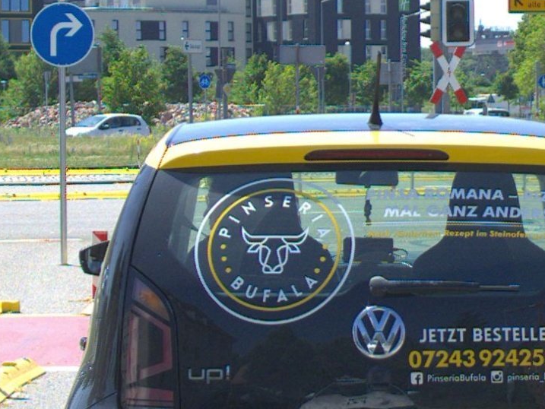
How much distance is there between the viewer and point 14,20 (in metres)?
24.5

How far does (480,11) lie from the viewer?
5159cm

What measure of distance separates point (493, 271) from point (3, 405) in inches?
270

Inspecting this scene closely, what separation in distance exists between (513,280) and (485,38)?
45.1 metres

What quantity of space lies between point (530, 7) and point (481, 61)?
11.9m

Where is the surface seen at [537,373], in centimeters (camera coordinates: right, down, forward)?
(62, 39, 607)

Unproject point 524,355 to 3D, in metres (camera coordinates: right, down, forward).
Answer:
(0.60, 0.35, 6.16)

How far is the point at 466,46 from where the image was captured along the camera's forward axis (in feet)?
198

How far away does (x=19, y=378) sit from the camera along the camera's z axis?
13452mm

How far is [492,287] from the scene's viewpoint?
670 cm

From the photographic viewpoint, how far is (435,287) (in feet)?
22.1

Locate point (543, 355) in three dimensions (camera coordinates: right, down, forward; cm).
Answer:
(64, 35, 613)

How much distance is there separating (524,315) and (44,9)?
18903mm

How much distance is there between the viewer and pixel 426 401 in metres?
6.13

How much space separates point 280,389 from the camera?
6.10m

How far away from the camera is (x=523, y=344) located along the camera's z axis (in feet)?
20.3

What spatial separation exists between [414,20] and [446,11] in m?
0.66
